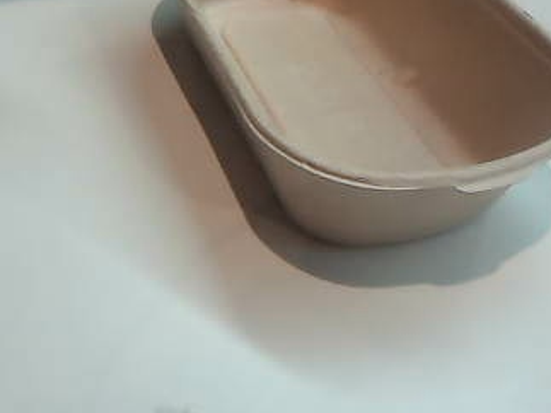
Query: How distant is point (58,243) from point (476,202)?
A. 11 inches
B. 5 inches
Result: B. 5 inches
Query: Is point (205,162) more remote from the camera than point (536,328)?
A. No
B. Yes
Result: B. Yes
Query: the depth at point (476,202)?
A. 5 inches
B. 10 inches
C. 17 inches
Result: B. 10 inches
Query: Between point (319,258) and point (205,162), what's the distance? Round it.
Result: 2 inches
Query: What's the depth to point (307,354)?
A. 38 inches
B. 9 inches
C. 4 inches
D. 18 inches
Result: B. 9 inches
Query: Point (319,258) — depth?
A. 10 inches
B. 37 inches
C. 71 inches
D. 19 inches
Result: A. 10 inches
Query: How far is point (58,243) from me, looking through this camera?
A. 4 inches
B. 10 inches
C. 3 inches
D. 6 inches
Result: B. 10 inches
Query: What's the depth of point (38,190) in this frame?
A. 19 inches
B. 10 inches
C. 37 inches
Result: B. 10 inches
